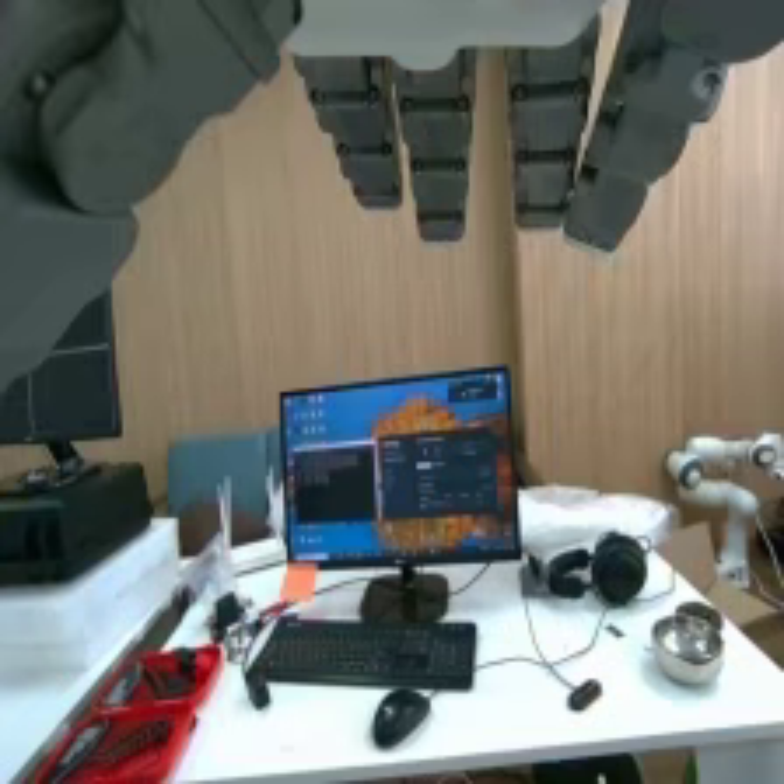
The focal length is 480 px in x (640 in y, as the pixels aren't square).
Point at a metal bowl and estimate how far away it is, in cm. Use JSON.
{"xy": [687, 649], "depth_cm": 80.6}
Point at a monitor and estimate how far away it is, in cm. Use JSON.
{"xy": [407, 474], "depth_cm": 110.8}
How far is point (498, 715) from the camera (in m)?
0.792
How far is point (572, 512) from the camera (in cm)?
115.4
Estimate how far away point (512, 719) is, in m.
0.782
